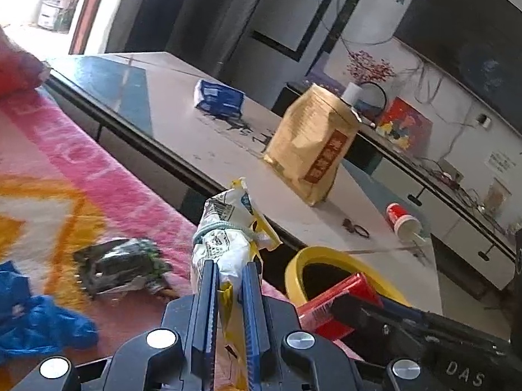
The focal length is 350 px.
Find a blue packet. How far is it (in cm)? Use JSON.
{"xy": [219, 97], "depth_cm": 105.1}
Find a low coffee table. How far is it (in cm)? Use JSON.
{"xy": [177, 111], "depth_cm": 95.5}
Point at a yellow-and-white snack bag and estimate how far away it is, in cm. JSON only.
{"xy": [230, 229], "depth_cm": 13.8}
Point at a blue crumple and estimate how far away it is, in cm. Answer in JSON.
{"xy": [20, 319], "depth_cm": 18.1}
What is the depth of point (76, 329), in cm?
19.7
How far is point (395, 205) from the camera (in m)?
0.996
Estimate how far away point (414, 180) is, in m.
1.819
